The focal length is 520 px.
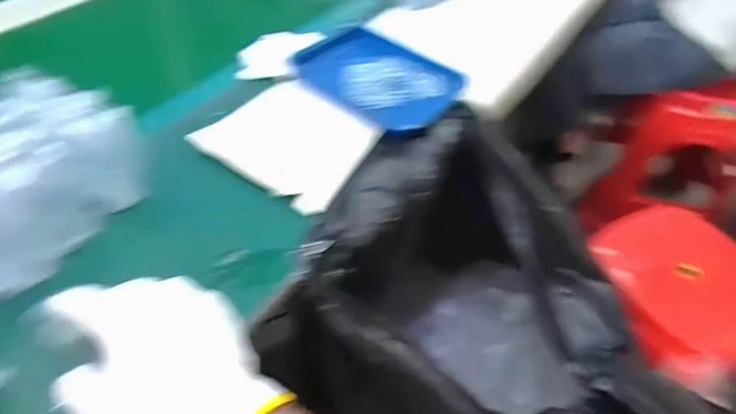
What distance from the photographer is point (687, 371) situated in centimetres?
79.7

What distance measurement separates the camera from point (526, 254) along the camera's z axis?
66.3cm

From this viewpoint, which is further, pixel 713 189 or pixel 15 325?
pixel 713 189

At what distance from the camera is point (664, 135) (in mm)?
1318

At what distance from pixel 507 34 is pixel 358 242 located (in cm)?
69.7

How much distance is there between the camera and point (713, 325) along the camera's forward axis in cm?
86.3

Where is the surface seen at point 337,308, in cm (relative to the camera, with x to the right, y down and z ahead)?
(-3.0, 9.9, 50.8)

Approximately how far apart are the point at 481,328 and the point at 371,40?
17.70 inches

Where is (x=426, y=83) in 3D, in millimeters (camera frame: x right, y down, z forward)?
(79, -167, 703)

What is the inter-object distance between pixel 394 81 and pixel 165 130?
300mm

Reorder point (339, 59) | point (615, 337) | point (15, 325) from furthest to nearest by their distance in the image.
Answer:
point (339, 59) → point (615, 337) → point (15, 325)

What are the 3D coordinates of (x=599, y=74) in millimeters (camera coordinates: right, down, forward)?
(668, -381, 1500)

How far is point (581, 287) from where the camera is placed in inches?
25.84

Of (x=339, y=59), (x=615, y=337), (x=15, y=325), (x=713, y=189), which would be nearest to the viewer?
(x=15, y=325)

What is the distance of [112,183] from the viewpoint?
0.490 metres

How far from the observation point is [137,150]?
1.654ft

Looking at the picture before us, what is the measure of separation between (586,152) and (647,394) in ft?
3.073

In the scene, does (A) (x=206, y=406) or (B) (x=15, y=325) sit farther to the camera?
(B) (x=15, y=325)

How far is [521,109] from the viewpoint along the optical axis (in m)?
1.608

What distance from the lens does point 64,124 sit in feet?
1.483

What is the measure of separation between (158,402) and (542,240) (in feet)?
1.591

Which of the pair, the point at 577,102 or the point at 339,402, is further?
the point at 577,102

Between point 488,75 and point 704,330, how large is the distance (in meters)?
0.597
